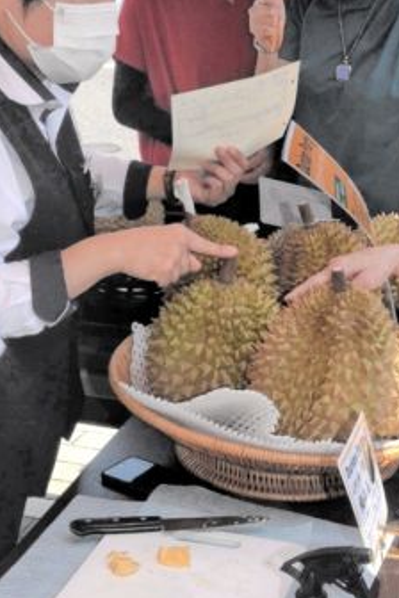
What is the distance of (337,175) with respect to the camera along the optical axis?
1674mm

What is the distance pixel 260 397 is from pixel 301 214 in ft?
1.55

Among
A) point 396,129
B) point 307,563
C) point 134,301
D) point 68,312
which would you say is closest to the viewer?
point 307,563

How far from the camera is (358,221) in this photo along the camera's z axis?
1652mm

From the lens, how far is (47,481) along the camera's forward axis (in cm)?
158

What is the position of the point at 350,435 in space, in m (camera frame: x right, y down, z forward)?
(0.19, 0.17, 1.26)

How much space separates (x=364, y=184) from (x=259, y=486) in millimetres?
1038

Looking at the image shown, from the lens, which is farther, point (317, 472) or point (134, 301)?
point (134, 301)

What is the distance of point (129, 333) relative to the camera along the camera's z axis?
178 cm

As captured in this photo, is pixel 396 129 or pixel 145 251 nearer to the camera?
pixel 145 251

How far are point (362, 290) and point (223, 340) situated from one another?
0.20 meters

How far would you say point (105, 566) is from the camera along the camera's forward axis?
46.7 inches

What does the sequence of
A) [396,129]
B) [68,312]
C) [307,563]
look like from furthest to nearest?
[396,129] → [68,312] → [307,563]

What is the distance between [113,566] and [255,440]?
0.74 ft

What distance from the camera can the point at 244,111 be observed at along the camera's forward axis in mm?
1637

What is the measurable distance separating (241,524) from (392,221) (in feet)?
2.37

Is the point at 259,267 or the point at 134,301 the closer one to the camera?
the point at 259,267

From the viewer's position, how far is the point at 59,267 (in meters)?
1.26

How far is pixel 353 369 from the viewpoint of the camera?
127 cm

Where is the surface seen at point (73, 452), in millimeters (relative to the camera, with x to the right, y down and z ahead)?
(-401, 488, 3319)

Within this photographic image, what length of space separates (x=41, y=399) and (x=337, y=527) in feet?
1.49

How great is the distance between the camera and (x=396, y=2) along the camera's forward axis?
7.16ft

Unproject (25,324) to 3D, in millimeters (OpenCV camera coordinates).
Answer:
(-213, 31, 1256)
